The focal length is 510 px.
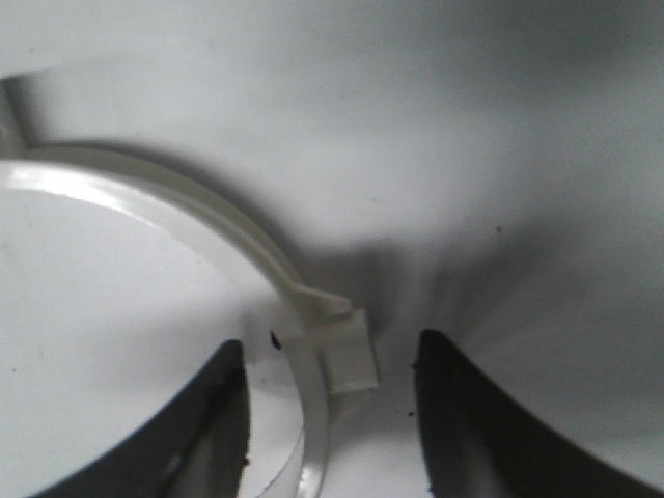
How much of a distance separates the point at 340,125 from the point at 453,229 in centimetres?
3.8

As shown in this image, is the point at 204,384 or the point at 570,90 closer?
the point at 204,384

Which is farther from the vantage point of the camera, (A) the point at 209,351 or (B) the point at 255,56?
(A) the point at 209,351

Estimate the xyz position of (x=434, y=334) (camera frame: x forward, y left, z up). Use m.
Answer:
(0.114, -0.023, -0.022)

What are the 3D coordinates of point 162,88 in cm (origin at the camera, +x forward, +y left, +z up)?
(11.7, 3.8, 3.4)

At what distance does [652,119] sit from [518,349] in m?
0.063

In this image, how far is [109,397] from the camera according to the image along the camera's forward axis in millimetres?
140

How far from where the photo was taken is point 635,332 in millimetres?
132

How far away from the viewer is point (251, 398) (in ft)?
0.458

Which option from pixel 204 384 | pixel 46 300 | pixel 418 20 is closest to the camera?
pixel 204 384

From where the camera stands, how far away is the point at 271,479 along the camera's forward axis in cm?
14.6

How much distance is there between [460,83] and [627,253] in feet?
0.194

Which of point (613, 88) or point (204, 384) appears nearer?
point (204, 384)

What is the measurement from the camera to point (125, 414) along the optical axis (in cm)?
14.2

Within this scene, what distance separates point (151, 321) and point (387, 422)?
0.069 meters

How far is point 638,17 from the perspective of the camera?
0.112m

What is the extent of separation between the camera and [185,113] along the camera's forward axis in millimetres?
119

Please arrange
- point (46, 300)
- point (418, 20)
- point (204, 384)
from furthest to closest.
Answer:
point (46, 300) > point (418, 20) > point (204, 384)

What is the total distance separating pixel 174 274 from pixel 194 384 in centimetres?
4.4

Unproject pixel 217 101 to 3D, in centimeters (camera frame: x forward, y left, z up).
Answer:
(11.8, 2.6, 3.1)

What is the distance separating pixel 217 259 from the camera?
0.109 meters

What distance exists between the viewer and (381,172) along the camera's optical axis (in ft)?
0.401

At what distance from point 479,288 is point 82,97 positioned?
0.346 ft
